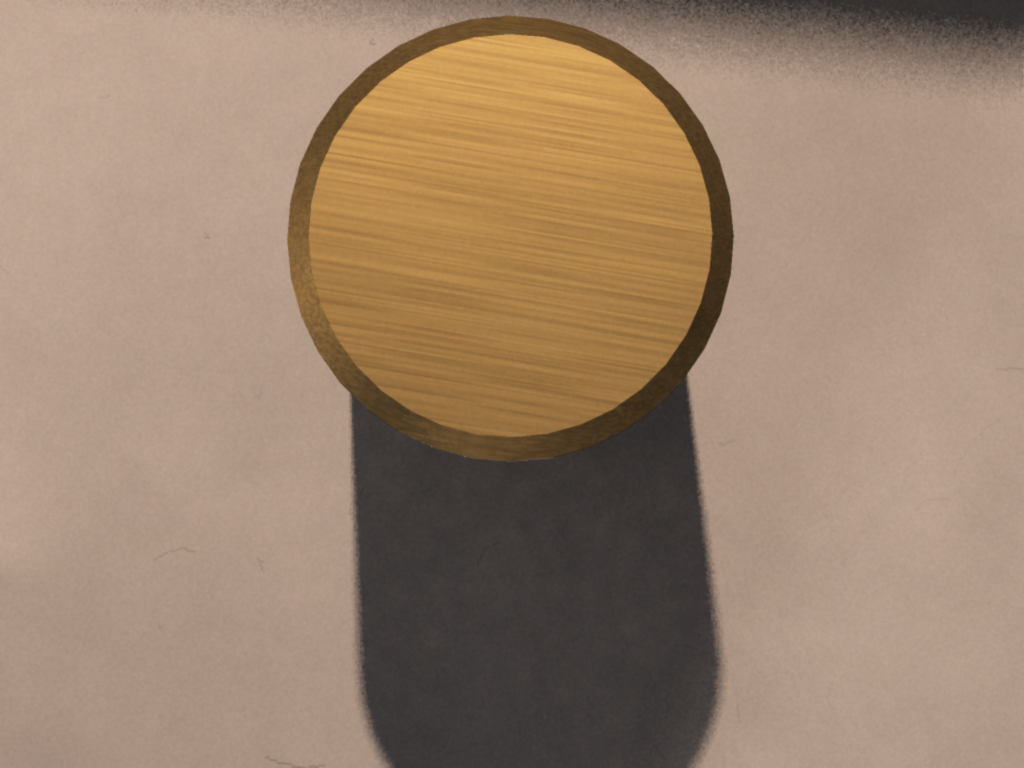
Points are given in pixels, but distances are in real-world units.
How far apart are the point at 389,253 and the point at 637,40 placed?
0.440 ft

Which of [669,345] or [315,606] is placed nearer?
[669,345]

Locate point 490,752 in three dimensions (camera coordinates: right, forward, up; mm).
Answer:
(-5, 395, -83)

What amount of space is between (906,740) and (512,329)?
165mm

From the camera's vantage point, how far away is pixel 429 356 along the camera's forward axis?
287 mm

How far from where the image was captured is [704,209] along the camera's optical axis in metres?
0.287

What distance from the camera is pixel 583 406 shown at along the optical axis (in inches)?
11.28

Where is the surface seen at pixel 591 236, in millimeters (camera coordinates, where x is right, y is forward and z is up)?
(13, 287, 24)

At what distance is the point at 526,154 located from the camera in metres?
0.287

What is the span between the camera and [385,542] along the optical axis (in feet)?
1.299

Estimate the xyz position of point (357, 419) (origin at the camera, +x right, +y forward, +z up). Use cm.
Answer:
(-3.5, 39.7, -0.8)

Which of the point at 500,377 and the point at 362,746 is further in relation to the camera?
the point at 362,746

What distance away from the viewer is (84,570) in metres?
0.396

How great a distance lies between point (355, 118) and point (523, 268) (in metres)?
0.037

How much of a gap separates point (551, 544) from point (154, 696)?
9.6 cm

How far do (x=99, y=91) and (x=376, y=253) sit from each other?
140 millimetres

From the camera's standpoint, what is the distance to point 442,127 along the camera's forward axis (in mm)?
288

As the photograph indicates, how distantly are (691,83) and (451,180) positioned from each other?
12.7cm

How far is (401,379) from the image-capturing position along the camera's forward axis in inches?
11.28

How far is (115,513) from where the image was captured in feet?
1.299

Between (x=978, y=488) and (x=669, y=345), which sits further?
(x=978, y=488)
